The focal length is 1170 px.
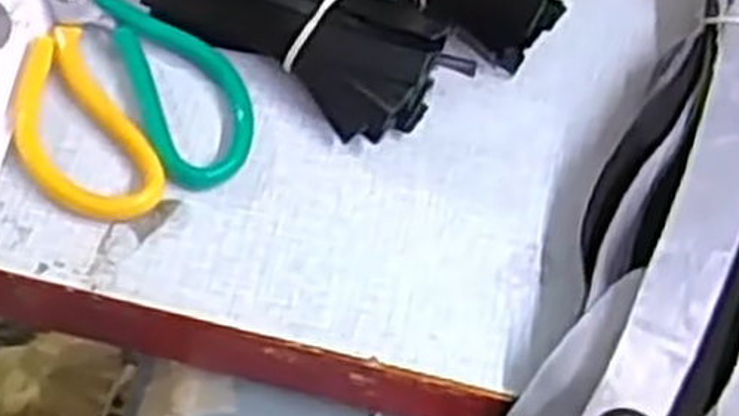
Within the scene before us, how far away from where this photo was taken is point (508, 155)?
550mm

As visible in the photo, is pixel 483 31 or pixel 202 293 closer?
pixel 202 293

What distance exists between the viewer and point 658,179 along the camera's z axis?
51.6 cm

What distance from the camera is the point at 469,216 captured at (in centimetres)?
52.9

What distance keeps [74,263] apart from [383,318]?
130mm

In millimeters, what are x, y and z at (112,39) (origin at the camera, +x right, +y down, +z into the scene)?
(-121, -79, 540)

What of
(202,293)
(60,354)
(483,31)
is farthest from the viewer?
(60,354)

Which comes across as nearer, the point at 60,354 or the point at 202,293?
the point at 202,293

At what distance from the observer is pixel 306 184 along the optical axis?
52.3cm

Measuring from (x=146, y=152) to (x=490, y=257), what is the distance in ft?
0.511

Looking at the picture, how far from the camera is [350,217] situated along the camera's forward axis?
517 millimetres

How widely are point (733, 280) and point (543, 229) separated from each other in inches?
3.28

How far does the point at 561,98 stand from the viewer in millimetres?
574

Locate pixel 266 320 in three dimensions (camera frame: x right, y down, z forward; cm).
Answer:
(-4.2, 4.6, 48.1)

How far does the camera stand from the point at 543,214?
534 mm

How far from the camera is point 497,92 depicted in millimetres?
571

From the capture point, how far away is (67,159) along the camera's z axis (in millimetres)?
511

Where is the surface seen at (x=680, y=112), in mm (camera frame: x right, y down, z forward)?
(135, -43, 536)

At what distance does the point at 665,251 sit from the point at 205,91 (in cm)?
20.9

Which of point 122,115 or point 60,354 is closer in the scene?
point 122,115

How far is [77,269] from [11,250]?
30 millimetres

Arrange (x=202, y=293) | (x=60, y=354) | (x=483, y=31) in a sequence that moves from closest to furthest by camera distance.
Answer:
(x=202, y=293), (x=483, y=31), (x=60, y=354)

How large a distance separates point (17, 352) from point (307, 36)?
1.884ft
